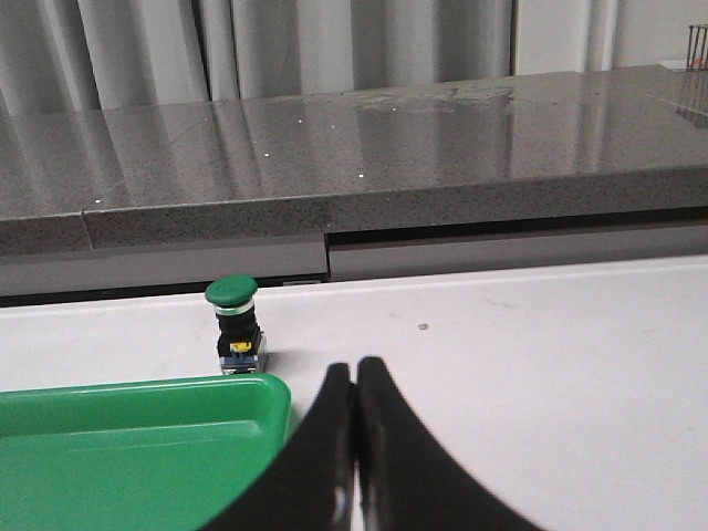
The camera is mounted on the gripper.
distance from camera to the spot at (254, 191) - 21 inches
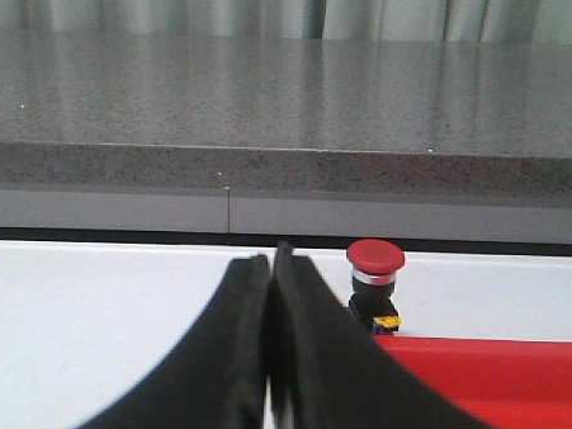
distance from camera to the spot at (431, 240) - 23 inches
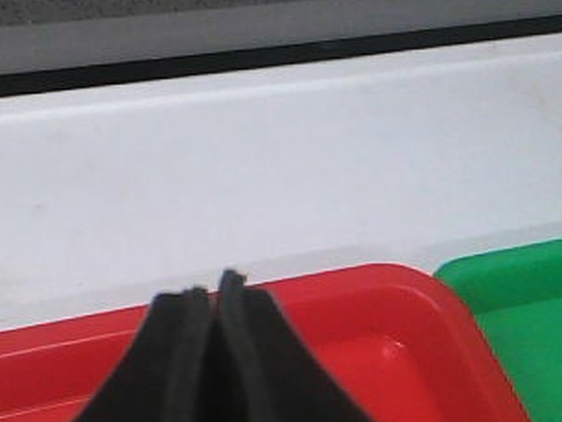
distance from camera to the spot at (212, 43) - 22 inches
